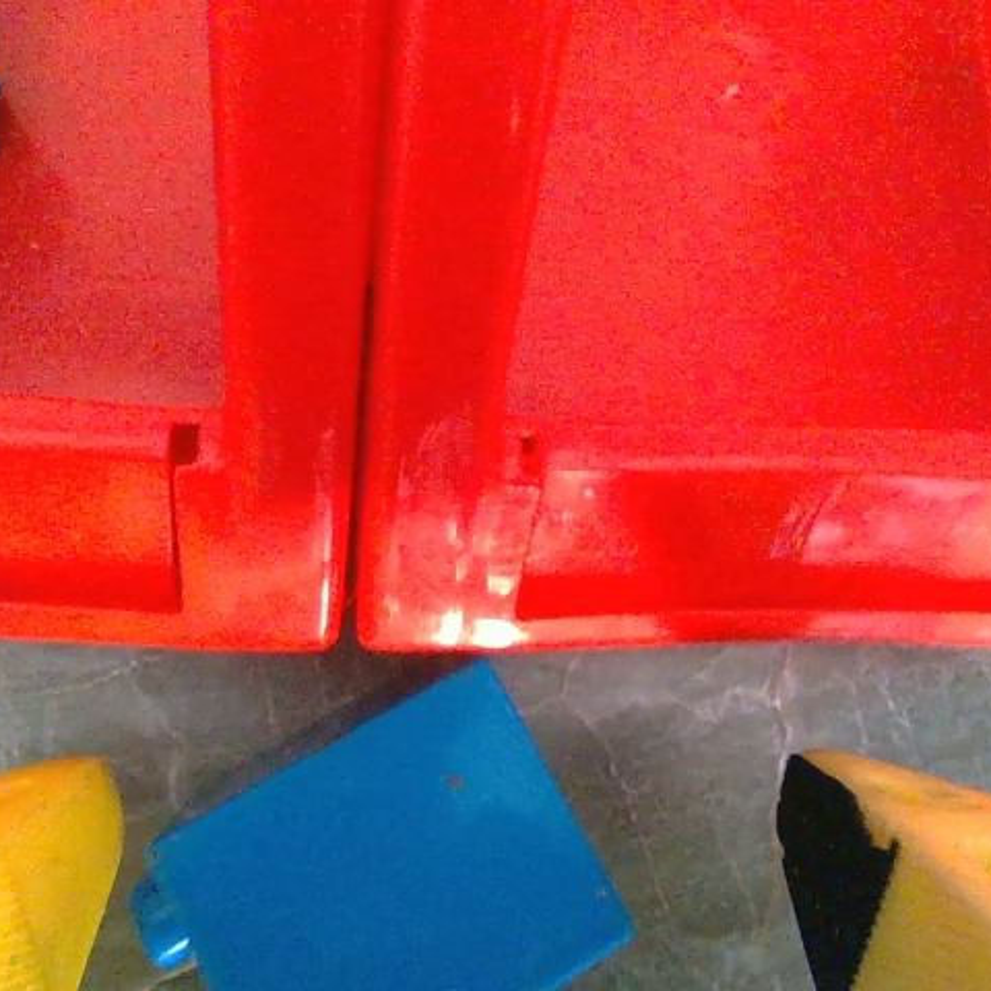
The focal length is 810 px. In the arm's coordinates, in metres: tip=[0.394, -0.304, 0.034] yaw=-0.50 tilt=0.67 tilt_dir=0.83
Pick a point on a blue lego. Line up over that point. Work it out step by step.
Blue lego: at (413, 855)
Going straight down, the gripper lands at: (439, 798)
Gap right in the picture ≈ -0.005 m
Gap up in the picture ≈ -0.003 m
Picture right, in the arm's axes = (cos(yaw), sin(yaw)) = (cos(-0.50), sin(-0.50)) = (0.878, -0.479)
Picture up, in the arm's axes = (-sin(yaw), cos(yaw)) = (0.479, 0.878)
Move = gap right × picture right + gap up × picture up = -0.005 × (0.878, -0.479) + (-0.003) × (0.479, 0.878) = (-0.006, 0.000) m
New position = tip + move = (0.394, -0.304) + (-0.006, 0.000) = (0.388, -0.304) m
Distance to move = √((-0.006)² + 0.000²) = 0.006 m
Lined up before moving (within 0.02 m)? 0.006 < 0.02, so yes
